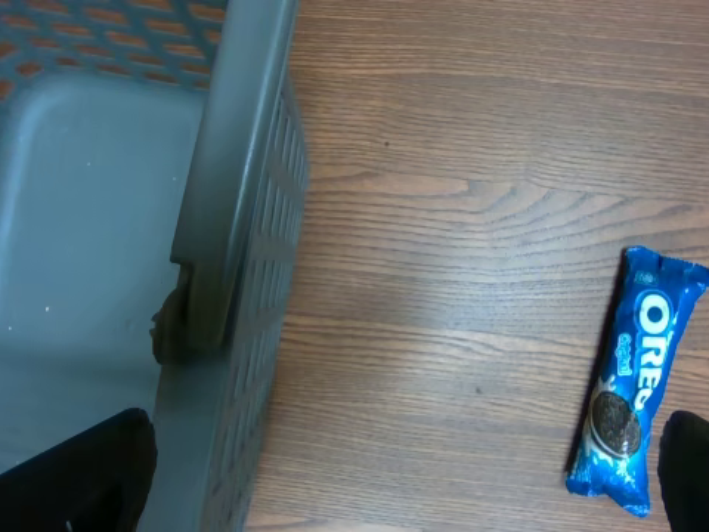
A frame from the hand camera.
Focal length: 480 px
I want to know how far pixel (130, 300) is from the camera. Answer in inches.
I'd estimate 15.7 inches.
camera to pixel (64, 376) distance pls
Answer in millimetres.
Estimated at 400 millimetres.
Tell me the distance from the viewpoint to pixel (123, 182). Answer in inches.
About 15.8 inches from the camera.
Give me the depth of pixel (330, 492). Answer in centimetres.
The camera is 38.6 centimetres from pixel (330, 492).
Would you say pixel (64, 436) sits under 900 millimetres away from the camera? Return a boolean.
true
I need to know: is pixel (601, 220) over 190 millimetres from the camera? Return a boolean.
true
